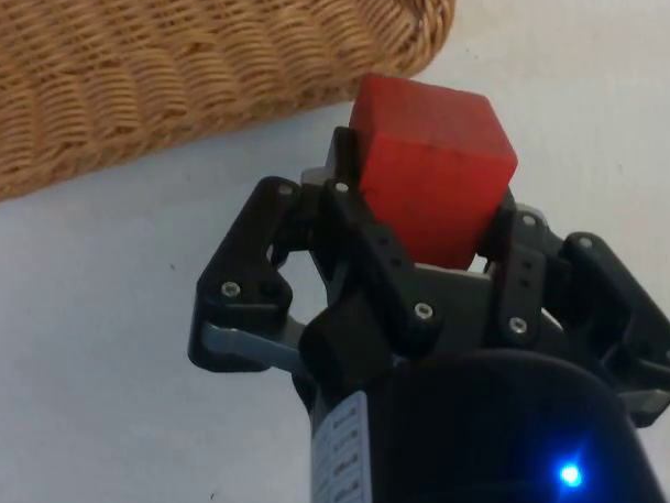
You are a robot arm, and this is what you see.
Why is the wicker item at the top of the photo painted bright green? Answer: The wicker item isn't green; it's a tan, light brown colour.
How far is the spot at pixel column 257, row 113 away from the cube near column 432, row 182? Answer: Just about 6.0 inches.
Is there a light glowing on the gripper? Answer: Yes, there is.
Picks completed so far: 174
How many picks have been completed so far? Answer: 174 picks
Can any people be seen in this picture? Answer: No, none.
